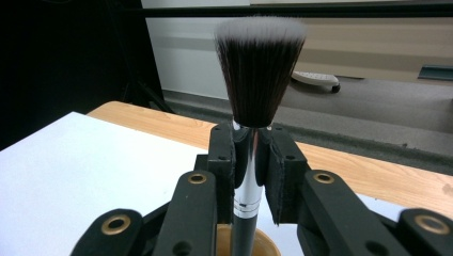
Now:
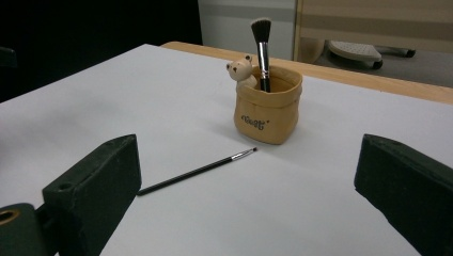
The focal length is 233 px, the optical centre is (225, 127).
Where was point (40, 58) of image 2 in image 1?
out of view
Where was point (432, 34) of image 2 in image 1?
[383, 64]
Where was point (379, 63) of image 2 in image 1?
[337, 87]
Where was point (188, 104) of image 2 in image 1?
hidden
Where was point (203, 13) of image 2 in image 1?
[156, 46]
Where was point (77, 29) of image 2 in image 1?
out of view
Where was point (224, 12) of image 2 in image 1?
[179, 45]
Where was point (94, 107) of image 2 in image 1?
out of view
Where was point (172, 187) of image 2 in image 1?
out of view
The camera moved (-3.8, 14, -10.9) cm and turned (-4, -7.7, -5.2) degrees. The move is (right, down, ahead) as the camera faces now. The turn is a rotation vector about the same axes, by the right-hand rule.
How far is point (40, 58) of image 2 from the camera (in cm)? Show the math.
Match in image 1: out of view, so can't triangulate
Estimated depth ≈ 102.6 cm
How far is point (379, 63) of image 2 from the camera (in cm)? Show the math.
Match in image 1: (337, 87)
Lens distortion: small
Corrected for the turn = (337, 87) rotated by (4, 7.7, 5.2) degrees = (385, 79)
Shift in y = 79 − 63 = 16 px
Pixels from centre = 79 − 127 = -48 px
Depth = (focal length × move down − pixels from centre × move ahead) / shift = (233 × 14 − (-48) × (-10.9)) / 16 = (3262 − 523.2) / 16 = 2738.8 / 16 = 171.2 cm
